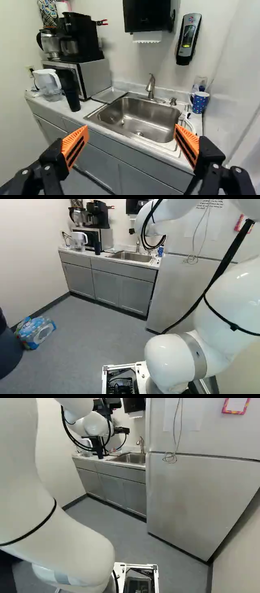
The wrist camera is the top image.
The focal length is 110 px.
Give your best guess for how wide the soap dispenser at [189, 38] is. Use m. Number only.
0.106

How much distance separates the camera from the sink at [140, 119], in m? Number only.
0.995

